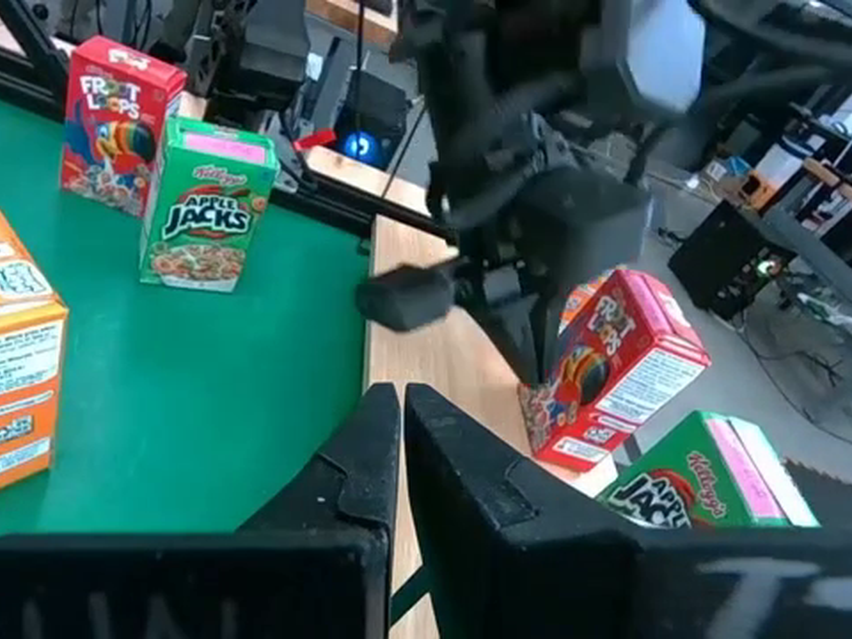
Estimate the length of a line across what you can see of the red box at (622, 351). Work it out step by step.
Actual size ≈ 13.0 cm
Edges: (528, 435), (677, 304)
Apparent size = √((677 - 528)² + (435 - 304)²) = 198 px
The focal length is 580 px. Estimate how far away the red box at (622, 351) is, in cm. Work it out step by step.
Depth = focal length × actual size / apparent size = 580 × 13.0 / 198 = 38.1 cm
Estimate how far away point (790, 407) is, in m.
2.536
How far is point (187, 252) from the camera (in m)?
0.425
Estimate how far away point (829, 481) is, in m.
2.186
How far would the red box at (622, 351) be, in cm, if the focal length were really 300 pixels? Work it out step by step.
Depth = focal length × actual size / apparent size = 300 × 13.0 / 198 = 19.7 cm
